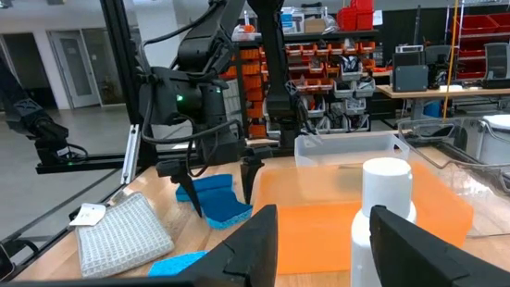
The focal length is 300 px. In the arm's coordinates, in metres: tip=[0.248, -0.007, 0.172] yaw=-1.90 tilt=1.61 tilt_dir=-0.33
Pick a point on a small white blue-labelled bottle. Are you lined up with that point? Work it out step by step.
Small white blue-labelled bottle: at (364, 274)
Going straight down, the gripper lands: below the picture
Gap right in the picture ≈ 0.021 m
Gap up in the picture ≈ 0.036 m
Picture right, in the arm's axes = (cos(yaw), sin(yaw)) = (cos(-1.90), sin(-1.90)) = (-0.323, -0.946)
Picture up, in the arm's axes = (-sin(yaw), cos(yaw)) = (0.946, -0.323)
Move = gap right * picture right + gap up * picture up = 0.021 * (-0.323, -0.946) + 0.036 * (0.946, -0.323) = (0.027, -0.031) m
Goal = tip + move = (0.248, -0.007) + (0.027, -0.031) = (0.275, -0.038) m
Distance to move = sqrt(0.027^2 + (-0.031)^2) = 0.041 m
Lined up (within 0.02 m)? 0.041 >= 0.02, so no
